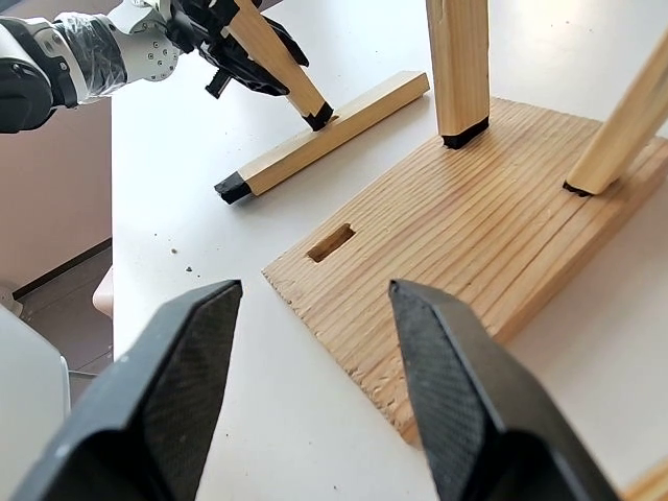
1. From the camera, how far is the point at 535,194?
approx. 0.184 m
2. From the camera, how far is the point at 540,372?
approx. 0.149 m
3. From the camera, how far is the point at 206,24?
approx. 0.264 m
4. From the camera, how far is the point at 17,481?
approx. 0.131 m
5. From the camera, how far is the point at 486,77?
approx. 0.210 m
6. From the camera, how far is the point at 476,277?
approx. 0.167 m
